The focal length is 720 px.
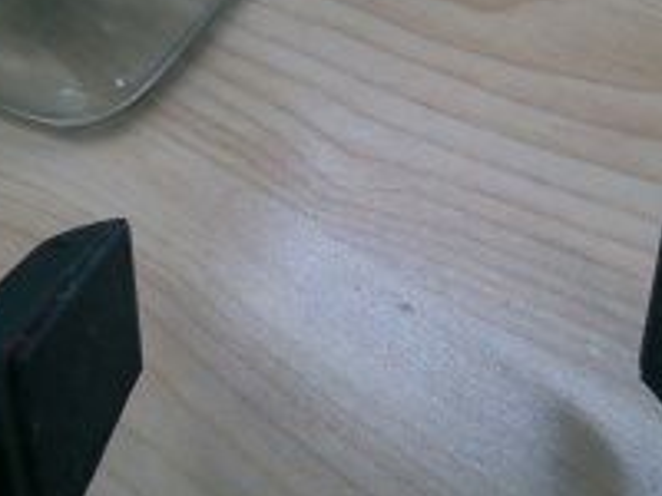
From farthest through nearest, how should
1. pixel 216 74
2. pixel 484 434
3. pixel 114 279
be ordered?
1. pixel 216 74
2. pixel 484 434
3. pixel 114 279

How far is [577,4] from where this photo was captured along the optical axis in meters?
0.168

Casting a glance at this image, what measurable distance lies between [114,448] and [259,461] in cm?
2.3

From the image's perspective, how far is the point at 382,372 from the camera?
0.119 metres

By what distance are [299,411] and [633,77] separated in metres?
0.102

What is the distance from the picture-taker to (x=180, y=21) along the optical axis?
0.554ft

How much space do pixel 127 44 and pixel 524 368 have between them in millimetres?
113

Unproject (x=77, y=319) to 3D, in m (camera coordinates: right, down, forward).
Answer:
(-0.027, 0.007, 0.076)

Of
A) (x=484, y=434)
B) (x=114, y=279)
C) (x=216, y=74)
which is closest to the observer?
(x=114, y=279)

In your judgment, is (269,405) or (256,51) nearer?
(269,405)

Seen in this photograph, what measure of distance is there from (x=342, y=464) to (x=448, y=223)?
0.161 ft

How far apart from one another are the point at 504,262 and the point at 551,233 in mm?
11

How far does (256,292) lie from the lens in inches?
5.02

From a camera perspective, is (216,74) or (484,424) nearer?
(484,424)

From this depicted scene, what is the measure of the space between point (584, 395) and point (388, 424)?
3.2 cm

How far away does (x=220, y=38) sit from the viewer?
0.542 ft

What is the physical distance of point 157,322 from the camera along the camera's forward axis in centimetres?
12.5

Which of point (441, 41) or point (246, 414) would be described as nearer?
point (246, 414)

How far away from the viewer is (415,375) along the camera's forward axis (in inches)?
4.65

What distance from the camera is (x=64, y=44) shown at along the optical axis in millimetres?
166

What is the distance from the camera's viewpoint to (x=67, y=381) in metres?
0.073

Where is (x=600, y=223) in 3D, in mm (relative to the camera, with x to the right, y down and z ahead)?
(50, -5, 134)

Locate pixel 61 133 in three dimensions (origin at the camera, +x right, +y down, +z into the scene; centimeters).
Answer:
(-5.6, -2.4, 15.0)
